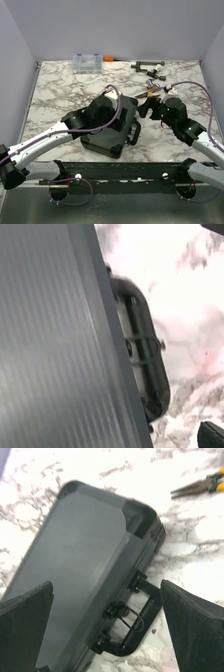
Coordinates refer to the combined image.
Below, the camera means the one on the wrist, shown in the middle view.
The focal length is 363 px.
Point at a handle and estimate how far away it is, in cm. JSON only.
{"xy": [144, 355], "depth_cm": 35.1}
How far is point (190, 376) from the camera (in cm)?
38.3
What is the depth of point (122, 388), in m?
0.260
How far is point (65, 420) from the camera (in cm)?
25.2
